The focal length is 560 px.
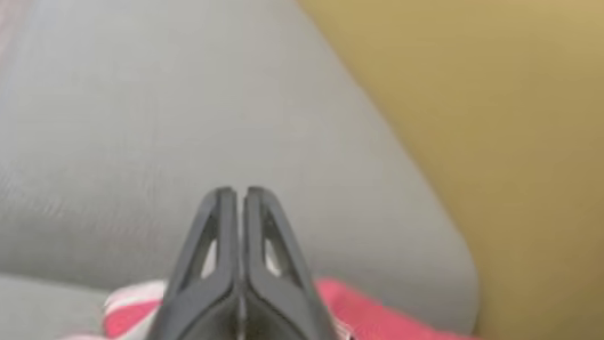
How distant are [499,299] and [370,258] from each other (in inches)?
8.48

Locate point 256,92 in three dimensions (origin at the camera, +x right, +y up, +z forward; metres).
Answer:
(-0.057, 0.096, 0.692)

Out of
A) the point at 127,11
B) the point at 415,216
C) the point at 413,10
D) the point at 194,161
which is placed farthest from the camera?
the point at 413,10

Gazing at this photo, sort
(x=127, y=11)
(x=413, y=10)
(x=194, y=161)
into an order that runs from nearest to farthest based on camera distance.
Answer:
1. (x=194, y=161)
2. (x=127, y=11)
3. (x=413, y=10)

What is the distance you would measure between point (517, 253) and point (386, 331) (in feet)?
1.038

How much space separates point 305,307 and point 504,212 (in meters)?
0.672

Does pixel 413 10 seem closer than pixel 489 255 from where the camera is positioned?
No

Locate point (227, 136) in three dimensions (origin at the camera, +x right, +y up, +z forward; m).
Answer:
(-0.078, 0.035, 0.581)

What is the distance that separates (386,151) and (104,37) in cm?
39.1

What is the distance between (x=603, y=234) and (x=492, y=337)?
17.6cm

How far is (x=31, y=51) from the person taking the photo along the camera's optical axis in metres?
0.593

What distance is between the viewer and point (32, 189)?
433 millimetres

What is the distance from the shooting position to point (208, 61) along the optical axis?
705 millimetres

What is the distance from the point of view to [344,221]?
57.3 cm

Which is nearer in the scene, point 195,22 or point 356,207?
point 356,207

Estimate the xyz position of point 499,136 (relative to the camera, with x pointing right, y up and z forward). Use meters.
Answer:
(0.250, 0.043, 0.743)

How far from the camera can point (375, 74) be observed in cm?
103.6

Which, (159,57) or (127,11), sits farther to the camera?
(127,11)

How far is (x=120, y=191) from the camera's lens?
0.463m

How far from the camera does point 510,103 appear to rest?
74.1cm

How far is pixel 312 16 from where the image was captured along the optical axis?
1337mm

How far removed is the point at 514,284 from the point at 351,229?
0.763ft

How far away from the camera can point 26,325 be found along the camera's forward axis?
299 mm
